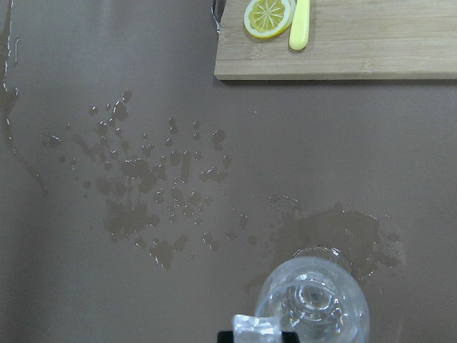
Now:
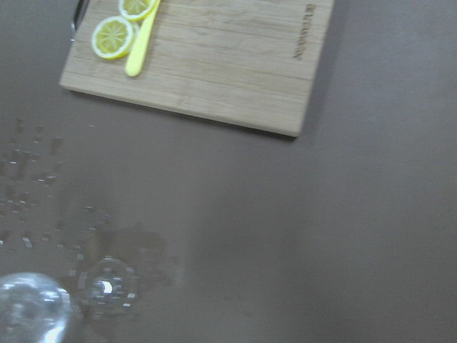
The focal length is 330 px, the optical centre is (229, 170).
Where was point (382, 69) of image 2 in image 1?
out of view
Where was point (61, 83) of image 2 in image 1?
[215, 73]
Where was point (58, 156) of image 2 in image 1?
[223, 150]
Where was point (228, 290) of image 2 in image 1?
out of view
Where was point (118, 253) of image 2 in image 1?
[319, 239]
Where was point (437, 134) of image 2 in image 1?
out of view
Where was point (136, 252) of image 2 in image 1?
[339, 235]
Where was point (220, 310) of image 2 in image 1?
out of view
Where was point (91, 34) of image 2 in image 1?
[241, 17]
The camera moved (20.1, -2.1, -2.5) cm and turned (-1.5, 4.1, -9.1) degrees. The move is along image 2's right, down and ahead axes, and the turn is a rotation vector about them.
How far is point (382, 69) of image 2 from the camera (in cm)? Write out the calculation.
Match in image 1: out of view, so can't triangulate
Depth ~ 37.7 cm
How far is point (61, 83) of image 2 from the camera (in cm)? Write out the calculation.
Match in image 1: (215, 73)
Lens distortion: small
With the camera's turn undone = (215, 73) rotated by (1.5, -4.1, 9.1) degrees = (208, 60)
Shift in x = 208 - 61 = 147 px
Pixels from centre = 208 - 229 = -21 px
Depth = (focal length * move right - pixels from centre * move ahead) / shift = (330 * 20.1 - (-21) * (-2.5)) / 147 = (6633 - 52.5) / 147 = 6580.5 / 147 = 44.8 cm
